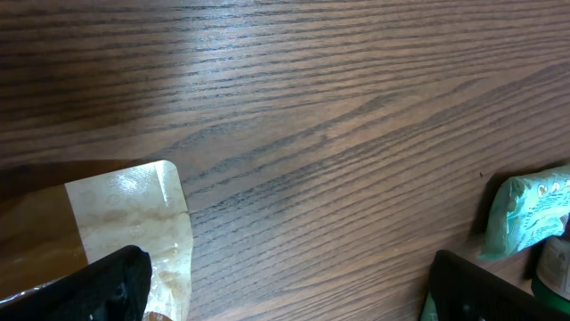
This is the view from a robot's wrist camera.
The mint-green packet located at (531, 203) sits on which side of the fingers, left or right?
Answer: Right.
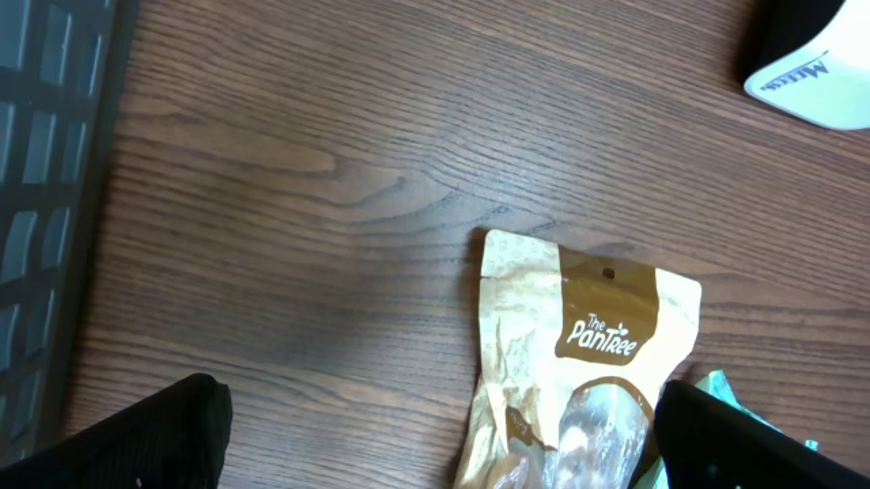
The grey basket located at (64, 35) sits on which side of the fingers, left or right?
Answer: Left.
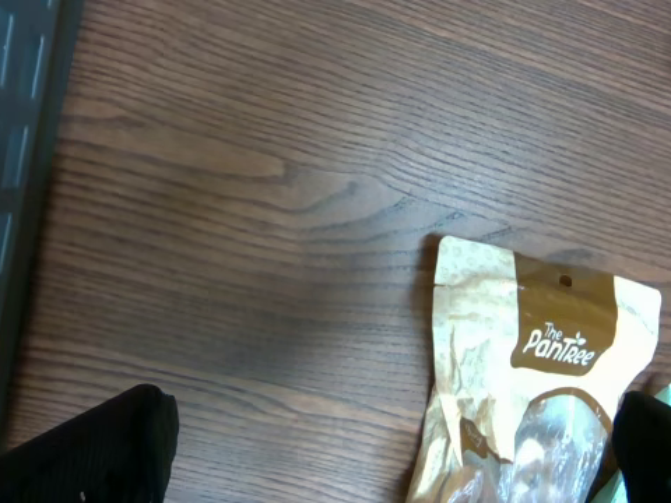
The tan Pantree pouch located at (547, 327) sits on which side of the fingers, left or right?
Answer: Right.
